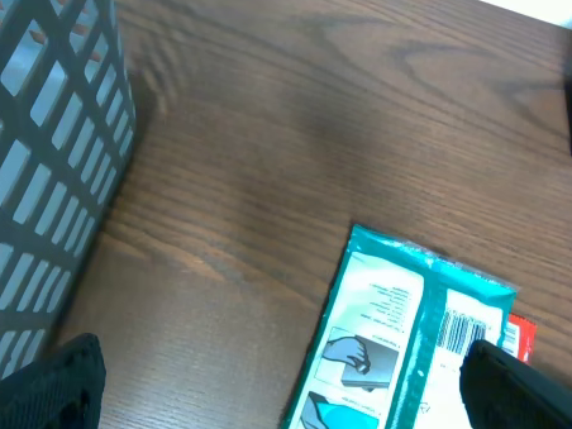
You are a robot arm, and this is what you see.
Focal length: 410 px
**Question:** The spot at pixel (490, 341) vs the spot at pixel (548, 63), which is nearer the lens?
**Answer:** the spot at pixel (490, 341)

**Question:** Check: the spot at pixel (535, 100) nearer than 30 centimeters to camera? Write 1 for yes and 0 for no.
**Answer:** 0

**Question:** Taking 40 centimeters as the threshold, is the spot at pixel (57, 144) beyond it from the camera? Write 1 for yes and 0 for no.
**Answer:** 0

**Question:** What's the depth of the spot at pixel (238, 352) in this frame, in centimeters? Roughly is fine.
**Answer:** approx. 30 centimeters

